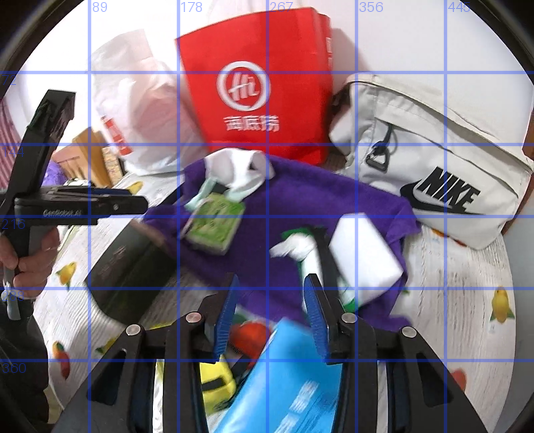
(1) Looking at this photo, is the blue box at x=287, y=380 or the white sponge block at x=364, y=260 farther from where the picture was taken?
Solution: the white sponge block
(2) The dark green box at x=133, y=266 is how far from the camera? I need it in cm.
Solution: 18.8 cm
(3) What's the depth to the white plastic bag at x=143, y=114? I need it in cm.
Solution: 27.8 cm
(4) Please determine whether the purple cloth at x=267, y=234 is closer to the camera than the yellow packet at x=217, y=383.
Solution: nope
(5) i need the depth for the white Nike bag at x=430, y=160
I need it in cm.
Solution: 18.5 cm
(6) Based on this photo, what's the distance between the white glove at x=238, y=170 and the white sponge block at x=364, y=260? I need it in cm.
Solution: 22.1 cm
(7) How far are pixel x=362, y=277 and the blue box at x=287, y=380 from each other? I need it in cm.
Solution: 11.4 cm
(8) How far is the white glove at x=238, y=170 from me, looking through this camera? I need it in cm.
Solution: 30.5 cm
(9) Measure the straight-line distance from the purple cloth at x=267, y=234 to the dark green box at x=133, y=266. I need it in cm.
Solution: 17.2 cm
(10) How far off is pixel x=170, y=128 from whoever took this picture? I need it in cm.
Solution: 32.9 cm
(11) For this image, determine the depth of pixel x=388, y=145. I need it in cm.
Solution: 21.7 cm
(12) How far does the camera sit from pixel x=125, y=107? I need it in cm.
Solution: 24.9 cm
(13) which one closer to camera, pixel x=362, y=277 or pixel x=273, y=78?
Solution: pixel x=362, y=277
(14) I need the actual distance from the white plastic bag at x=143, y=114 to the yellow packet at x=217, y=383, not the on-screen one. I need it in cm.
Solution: 41.6 cm
